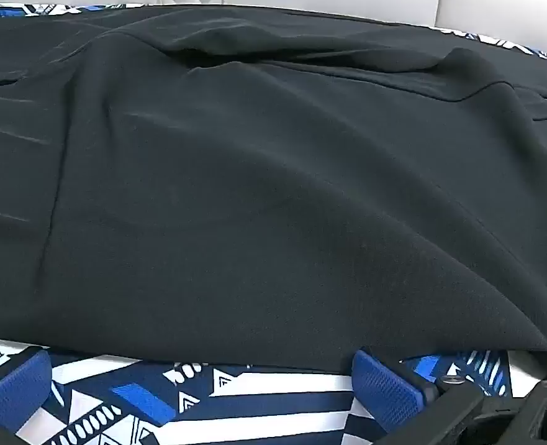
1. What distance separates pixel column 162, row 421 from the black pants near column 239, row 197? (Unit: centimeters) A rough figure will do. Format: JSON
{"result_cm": 9}
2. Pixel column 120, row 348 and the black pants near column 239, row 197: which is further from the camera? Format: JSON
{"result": "black pants near column 239, row 197"}
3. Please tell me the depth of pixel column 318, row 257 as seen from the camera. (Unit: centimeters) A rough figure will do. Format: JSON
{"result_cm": 17}
